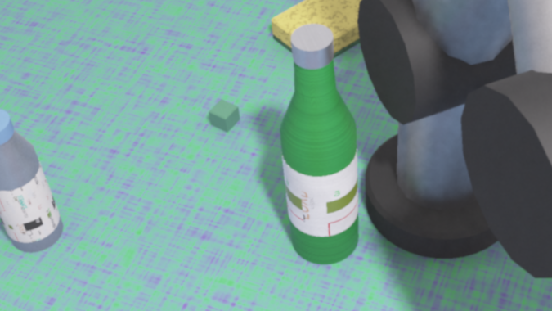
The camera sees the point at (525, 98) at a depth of 44cm.
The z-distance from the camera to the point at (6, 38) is 106cm.
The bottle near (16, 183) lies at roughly 79cm from the camera.
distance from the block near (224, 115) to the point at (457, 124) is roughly 27cm
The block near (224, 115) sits 92cm from the camera.
